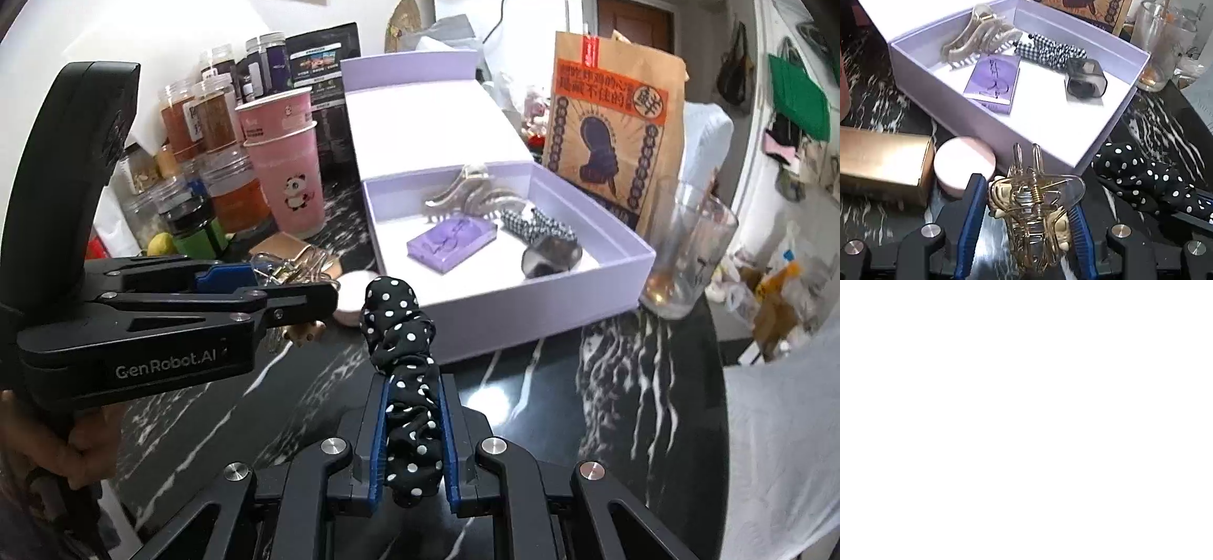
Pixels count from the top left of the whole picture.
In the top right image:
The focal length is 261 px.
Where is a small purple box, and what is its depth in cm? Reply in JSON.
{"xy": [993, 83], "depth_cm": 27.7}
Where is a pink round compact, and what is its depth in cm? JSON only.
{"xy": [965, 167], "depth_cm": 19.8}
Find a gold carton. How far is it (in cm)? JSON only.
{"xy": [874, 164], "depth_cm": 16.6}
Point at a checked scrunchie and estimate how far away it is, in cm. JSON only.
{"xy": [1050, 49], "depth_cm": 34.6}
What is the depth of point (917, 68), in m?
0.229
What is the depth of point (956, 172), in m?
0.193
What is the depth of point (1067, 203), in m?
0.104
